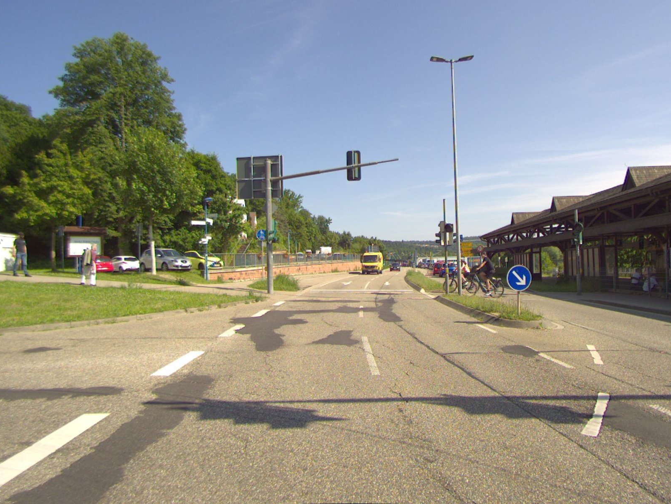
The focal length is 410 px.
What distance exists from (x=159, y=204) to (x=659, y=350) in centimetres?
2236

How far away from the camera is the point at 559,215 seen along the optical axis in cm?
2799

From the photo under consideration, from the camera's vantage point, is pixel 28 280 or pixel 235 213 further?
pixel 235 213

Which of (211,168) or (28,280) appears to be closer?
(28,280)

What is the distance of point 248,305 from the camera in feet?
46.0

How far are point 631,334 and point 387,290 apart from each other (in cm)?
1352

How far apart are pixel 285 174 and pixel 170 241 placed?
30.9m

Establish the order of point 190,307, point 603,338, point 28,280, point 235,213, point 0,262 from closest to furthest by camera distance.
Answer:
1. point 603,338
2. point 190,307
3. point 28,280
4. point 235,213
5. point 0,262

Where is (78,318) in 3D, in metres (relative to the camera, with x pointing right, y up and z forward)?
(-6.27, -1.56, 10.41)

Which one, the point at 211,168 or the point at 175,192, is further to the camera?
the point at 211,168

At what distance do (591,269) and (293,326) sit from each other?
19.0m

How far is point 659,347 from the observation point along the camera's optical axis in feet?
22.9

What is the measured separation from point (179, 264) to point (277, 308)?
16.4 metres

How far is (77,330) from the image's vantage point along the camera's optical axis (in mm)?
9286

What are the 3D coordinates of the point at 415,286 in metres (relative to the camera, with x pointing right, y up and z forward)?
(4.48, -1.83, 22.89)

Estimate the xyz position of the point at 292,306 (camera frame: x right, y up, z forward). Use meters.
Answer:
(-1.42, -1.75, 13.93)

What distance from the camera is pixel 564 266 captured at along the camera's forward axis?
25.1 m

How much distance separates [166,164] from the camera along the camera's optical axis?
2226 cm

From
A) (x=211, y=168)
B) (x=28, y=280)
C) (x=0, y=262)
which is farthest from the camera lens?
(x=211, y=168)

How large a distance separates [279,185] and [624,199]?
17.8 m

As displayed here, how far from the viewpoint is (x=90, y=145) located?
37533 millimetres

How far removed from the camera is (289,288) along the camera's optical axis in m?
21.7

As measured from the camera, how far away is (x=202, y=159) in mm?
48591
